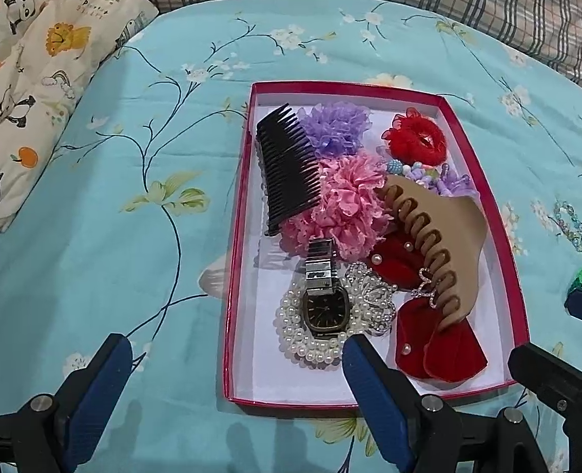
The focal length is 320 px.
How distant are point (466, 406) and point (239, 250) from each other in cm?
19.1

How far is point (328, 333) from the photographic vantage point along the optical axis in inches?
7.58

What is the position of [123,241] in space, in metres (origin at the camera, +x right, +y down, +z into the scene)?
(-0.130, 0.003, 0.224)

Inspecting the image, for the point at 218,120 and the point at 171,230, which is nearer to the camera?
the point at 171,230

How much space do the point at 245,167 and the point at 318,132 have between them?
0.066 metres

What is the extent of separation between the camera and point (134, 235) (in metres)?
0.227

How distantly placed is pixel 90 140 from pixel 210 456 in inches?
12.68

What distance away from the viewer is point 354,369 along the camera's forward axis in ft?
0.341

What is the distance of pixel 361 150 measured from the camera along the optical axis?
0.778 ft

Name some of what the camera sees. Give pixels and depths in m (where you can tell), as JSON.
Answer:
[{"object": "beaded bracelet", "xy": [572, 224]}, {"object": "watch", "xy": [323, 306], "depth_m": 0.193}, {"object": "cartoon-print pillow", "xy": [5, 96], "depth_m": 0.218}, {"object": "black comb", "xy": [287, 168], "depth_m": 0.237}, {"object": "red-rimmed white box", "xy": [238, 245], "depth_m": 0.203}]

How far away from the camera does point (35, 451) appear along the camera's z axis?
0.040m

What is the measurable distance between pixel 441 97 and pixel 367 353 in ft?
1.011

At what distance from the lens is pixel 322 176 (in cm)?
22.4

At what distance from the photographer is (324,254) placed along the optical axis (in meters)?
0.186

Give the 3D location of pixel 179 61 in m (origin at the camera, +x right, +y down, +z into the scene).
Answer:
(-0.126, -0.216, 0.329)

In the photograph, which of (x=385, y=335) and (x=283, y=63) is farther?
(x=283, y=63)

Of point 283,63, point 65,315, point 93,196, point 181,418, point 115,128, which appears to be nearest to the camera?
point 181,418

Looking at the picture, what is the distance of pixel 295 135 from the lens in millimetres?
249
